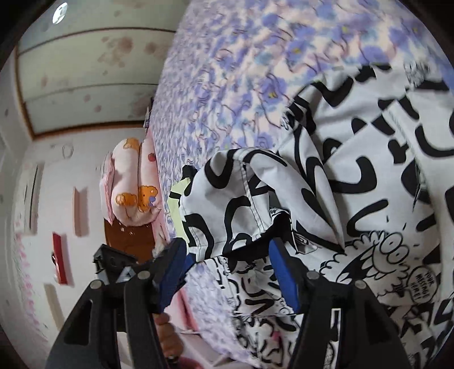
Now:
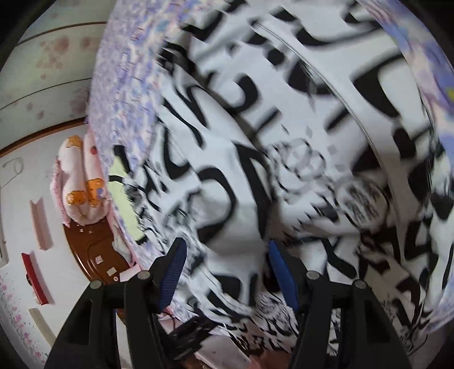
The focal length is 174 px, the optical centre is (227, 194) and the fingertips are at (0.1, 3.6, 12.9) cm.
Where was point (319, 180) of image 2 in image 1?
[401, 266]
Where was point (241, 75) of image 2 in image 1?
[364, 158]
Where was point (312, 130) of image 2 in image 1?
[407, 227]
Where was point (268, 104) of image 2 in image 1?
[380, 194]
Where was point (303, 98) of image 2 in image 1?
[409, 200]
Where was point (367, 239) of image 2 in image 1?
[414, 309]
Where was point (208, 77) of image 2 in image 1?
[325, 143]
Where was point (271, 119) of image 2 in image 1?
[380, 209]
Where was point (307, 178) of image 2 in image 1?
[393, 263]
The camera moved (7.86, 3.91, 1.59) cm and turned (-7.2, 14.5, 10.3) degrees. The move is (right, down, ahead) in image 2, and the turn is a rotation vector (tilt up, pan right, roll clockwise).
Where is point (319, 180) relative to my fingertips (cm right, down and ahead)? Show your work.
Same point in image 1: (401, 266)
Lens distortion: too large to triangulate
Depth by eye: about 13.5 cm
Right of the camera: about 7.9 cm
Down from the camera: about -1.3 cm
Offset = (right, down, depth) - fingertips = (7.9, -1.3, 13.5) - (0.1, 3.6, 12.9) = (7.8, -4.9, 0.6) cm
If I closed now, would that point be between the fingertips? no
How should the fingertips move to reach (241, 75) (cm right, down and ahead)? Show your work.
Same point in image 1: (364, 158)
Lens distortion: too large to triangulate
Depth by eye: about 13.2 cm
Right of the camera: about 1.3 cm
Down from the camera: about -11.0 cm
Offset = (right, down, depth) - fingertips = (1.3, -11.0, 13.2) - (0.1, 3.6, 12.9) = (1.2, -14.6, 0.3) cm
If I closed now, would that point be between the fingertips? no
